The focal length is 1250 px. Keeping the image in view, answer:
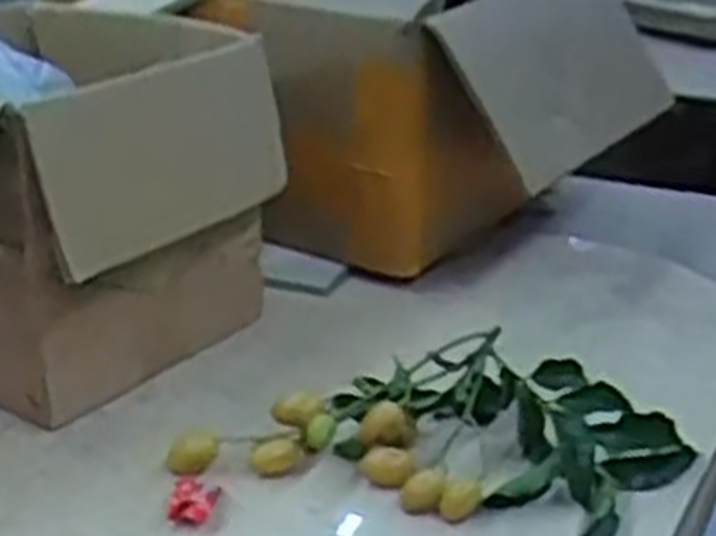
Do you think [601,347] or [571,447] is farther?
[601,347]

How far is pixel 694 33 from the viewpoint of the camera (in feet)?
6.302

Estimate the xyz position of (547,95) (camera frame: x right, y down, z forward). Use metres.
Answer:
(0.148, -0.135, 0.980)

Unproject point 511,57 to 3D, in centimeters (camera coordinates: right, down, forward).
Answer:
(11.5, -15.7, 93.9)

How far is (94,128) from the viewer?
0.751m

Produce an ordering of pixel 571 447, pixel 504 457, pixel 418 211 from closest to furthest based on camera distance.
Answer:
pixel 571 447, pixel 504 457, pixel 418 211

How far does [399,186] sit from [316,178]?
6.5cm

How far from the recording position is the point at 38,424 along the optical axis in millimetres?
766

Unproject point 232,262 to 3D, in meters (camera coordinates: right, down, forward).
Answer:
(-0.088, -0.004, 0.870)

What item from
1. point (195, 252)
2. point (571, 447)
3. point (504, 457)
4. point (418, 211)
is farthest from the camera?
point (418, 211)

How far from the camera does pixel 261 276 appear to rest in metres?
0.911

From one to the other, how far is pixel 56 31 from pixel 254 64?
190 mm

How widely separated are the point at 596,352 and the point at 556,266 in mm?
127

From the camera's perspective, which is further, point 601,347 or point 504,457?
point 601,347

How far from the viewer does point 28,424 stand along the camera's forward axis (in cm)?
76.7

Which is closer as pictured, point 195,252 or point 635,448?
point 635,448

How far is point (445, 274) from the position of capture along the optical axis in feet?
3.155

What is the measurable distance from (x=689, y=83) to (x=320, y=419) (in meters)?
1.155

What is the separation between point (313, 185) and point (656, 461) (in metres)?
0.337

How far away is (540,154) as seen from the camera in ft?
3.491

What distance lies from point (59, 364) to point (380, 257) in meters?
0.283

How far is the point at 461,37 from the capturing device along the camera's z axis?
949 millimetres

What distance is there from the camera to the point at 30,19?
3.037ft
